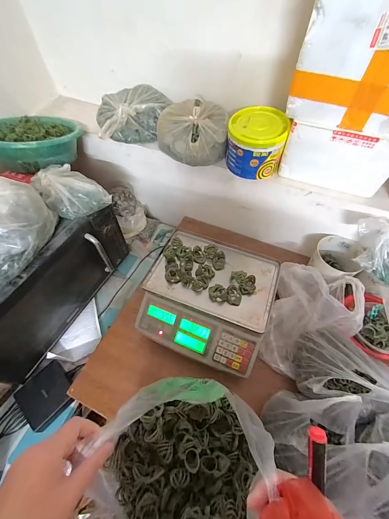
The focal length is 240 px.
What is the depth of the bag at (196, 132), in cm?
60.3
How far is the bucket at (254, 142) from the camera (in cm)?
57.6
